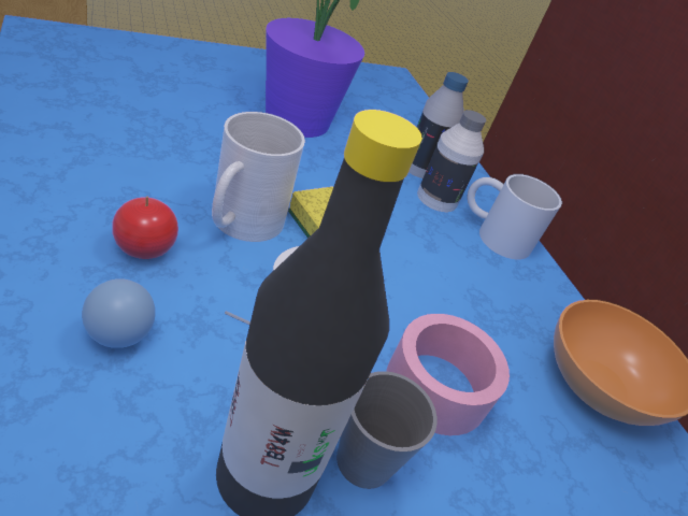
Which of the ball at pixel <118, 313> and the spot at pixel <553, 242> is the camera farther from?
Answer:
spot at pixel <553, 242>
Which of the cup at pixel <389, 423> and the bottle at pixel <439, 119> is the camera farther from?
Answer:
bottle
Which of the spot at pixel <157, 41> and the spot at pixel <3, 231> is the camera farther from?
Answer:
spot at pixel <157, 41>
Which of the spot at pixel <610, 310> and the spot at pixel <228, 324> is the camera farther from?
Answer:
spot at pixel <610, 310>
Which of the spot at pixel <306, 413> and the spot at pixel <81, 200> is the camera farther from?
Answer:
spot at pixel <81, 200>
